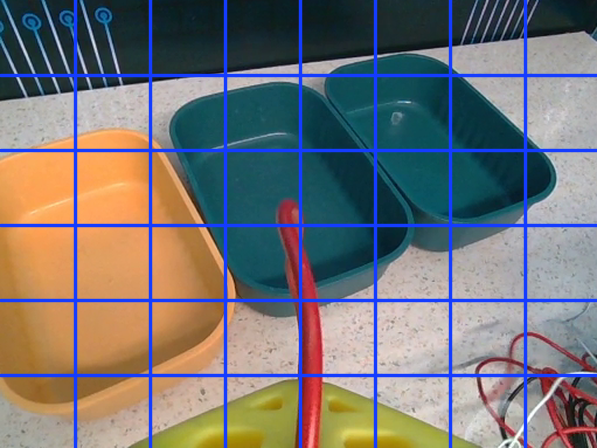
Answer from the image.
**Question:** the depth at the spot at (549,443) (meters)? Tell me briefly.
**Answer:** About 0.323 meters from the camera.

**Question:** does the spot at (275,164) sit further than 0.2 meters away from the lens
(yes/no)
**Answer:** Yes

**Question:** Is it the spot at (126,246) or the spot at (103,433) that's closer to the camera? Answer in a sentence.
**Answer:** The spot at (103,433) is the nearer one.

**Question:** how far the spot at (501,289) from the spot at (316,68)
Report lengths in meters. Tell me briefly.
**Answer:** 0.379 meters or so.

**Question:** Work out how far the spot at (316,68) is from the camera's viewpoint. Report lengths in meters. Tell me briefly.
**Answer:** Roughly 0.627 meters.

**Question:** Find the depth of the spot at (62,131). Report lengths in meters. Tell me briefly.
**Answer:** 0.511 meters or so.

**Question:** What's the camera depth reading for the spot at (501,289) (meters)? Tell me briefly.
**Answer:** Roughly 0.423 meters from the viewpoint.

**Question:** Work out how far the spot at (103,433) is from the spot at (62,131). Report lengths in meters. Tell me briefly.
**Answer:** About 0.342 meters.

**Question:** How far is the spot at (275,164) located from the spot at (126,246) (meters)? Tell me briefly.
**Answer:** Around 0.177 meters.

